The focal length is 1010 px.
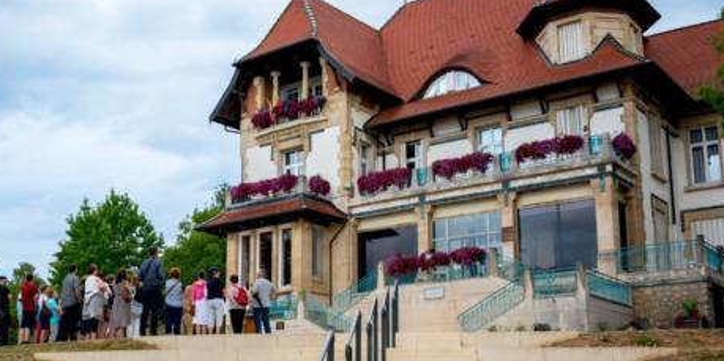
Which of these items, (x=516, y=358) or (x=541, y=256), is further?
(x=541, y=256)

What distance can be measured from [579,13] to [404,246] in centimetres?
879

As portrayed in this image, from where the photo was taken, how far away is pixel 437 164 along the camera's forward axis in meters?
30.4

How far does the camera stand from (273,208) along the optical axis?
104 ft

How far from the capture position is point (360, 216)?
104 ft

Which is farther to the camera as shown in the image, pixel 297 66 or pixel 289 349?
pixel 297 66

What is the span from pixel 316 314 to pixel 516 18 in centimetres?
1309

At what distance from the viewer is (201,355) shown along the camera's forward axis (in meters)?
15.5

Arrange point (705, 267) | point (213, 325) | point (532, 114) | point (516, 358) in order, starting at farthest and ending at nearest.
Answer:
point (532, 114)
point (705, 267)
point (213, 325)
point (516, 358)

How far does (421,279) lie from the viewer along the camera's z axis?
28110 millimetres

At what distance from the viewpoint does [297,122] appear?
33.5 meters

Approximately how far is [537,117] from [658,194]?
165 inches

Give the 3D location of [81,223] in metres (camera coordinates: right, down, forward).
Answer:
(-16.03, 2.43, 56.94)

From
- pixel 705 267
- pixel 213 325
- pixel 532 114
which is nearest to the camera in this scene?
pixel 213 325

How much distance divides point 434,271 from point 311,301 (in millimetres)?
3680

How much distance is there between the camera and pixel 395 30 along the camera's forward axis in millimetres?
37753

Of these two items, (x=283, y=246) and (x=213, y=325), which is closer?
(x=213, y=325)

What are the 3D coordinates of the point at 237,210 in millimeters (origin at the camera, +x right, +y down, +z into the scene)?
(-4100, 986, 33035)

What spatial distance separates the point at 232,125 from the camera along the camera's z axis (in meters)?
37.0

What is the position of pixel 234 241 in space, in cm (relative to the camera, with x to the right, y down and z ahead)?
(-422, 203, 3318)

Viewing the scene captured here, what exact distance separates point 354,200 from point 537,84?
673cm

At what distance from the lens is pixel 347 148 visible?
1268 inches

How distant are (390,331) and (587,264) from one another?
13.2 meters
